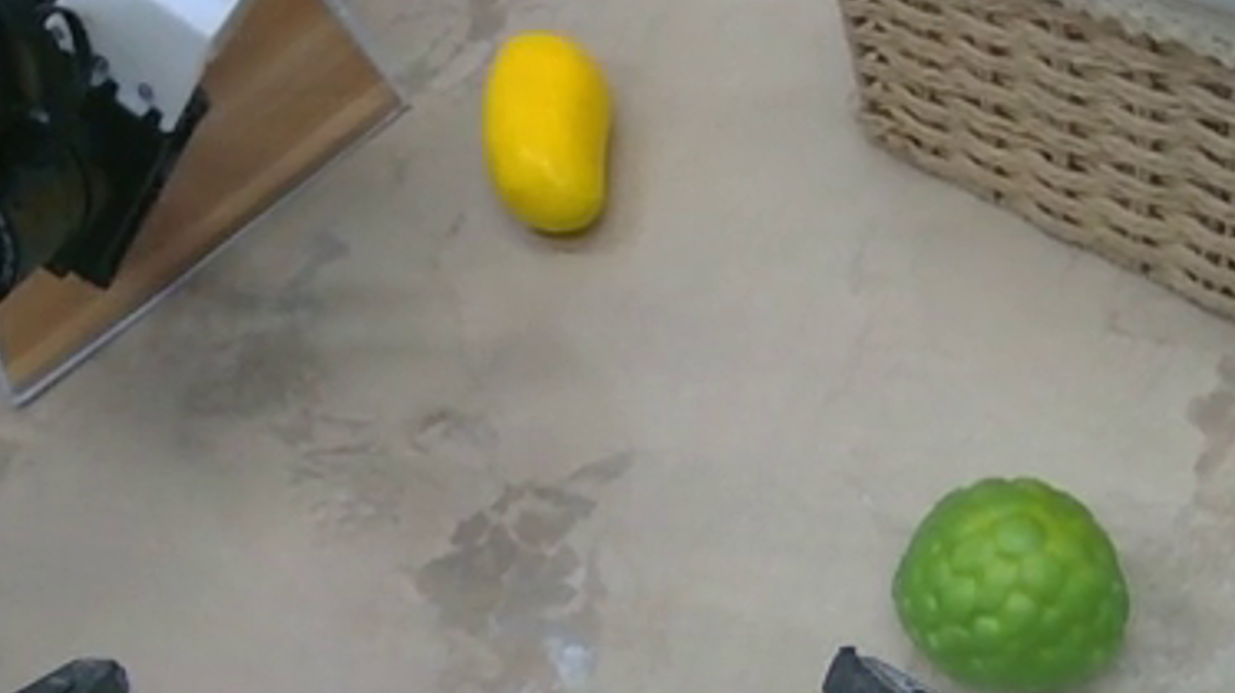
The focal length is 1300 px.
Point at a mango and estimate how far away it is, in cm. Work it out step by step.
Pixel: (546, 94)
Opposite edges: (483, 135), (609, 135)
Apparent size = 609 − 483 = 126 px
Physical size ≈ 6.2 cm
Depth = focal length × physical size / apparent size = 1300 × 6.2 / 126 = 64.0 cm
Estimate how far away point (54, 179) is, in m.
0.467
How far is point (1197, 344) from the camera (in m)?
0.493
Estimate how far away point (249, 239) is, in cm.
76.5
